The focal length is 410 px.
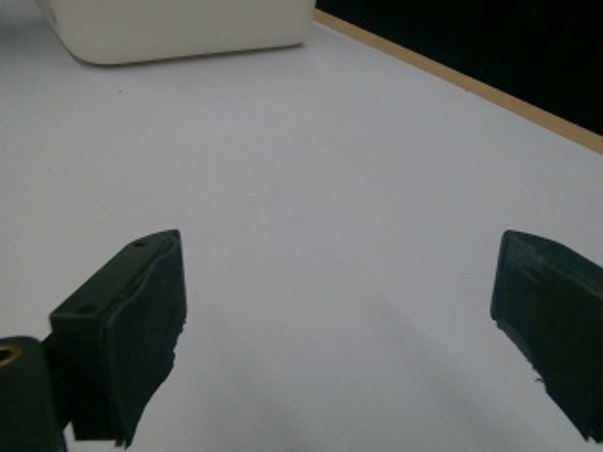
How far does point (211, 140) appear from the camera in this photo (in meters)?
0.280

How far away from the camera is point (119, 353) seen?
66 mm

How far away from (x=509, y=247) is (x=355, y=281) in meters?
0.114

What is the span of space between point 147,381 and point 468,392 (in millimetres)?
131

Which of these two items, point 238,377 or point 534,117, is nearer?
point 238,377

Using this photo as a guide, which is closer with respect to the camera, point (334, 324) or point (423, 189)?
point (334, 324)

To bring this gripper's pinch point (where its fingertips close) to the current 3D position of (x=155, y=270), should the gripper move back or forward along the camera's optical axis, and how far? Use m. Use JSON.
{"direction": "back", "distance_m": 0.032}

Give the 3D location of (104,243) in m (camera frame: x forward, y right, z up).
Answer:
(0.198, -0.095, -0.009)

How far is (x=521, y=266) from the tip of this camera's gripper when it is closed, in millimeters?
46

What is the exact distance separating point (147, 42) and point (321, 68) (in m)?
0.160

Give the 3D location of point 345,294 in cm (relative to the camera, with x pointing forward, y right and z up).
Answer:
(19.1, 2.1, -3.2)

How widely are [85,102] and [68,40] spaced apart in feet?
0.244

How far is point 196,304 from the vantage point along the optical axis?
6.99 inches

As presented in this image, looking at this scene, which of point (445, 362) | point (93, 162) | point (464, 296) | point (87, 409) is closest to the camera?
point (87, 409)

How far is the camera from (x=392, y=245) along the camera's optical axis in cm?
22.1

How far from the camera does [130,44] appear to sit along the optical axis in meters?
0.341

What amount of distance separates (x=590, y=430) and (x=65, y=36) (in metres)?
0.402

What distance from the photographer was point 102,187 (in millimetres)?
229

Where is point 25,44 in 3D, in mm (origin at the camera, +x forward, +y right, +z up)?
(363, -245, 162)

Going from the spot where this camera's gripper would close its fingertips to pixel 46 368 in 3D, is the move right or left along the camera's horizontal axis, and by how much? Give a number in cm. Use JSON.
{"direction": "left", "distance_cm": 4.6}

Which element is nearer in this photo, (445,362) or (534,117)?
(445,362)

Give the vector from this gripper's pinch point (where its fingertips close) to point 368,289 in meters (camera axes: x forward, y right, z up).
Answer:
(0.083, 0.022, -0.024)

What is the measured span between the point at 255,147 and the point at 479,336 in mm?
180

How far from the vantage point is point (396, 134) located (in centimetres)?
31.7

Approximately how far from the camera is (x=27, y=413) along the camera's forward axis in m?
0.050

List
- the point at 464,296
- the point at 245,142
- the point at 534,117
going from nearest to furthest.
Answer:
1. the point at 464,296
2. the point at 245,142
3. the point at 534,117

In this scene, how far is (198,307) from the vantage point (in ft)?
0.578
